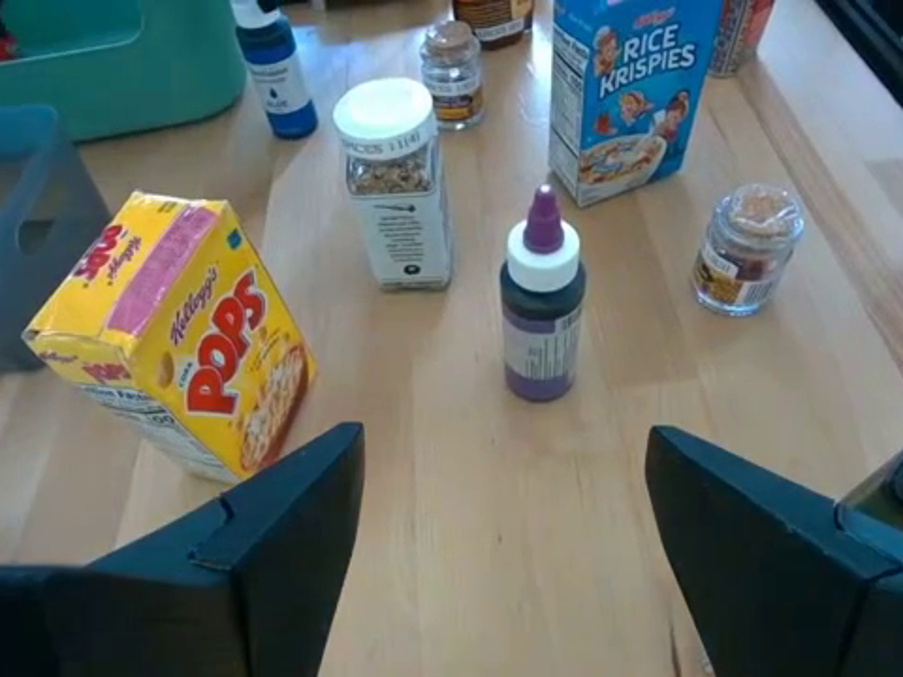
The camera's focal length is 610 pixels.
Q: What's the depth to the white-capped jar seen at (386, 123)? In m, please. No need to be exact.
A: 0.27 meters.
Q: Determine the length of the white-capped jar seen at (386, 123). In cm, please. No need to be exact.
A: 11 centimeters.
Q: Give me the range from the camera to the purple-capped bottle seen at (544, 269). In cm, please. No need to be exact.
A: 23 centimeters.
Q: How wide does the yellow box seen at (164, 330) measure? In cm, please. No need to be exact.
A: 8 centimeters.
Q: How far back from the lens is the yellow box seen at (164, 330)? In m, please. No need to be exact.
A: 0.21 meters.
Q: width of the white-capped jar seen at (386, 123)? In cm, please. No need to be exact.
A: 4 centimeters.
